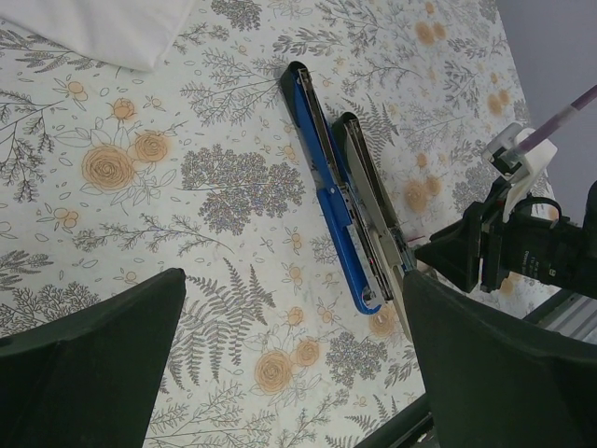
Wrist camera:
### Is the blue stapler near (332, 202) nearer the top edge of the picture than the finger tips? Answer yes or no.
yes

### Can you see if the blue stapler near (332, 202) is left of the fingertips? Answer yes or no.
no

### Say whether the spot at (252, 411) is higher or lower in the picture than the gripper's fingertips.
lower

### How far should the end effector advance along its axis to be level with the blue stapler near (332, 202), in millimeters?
196 millimeters

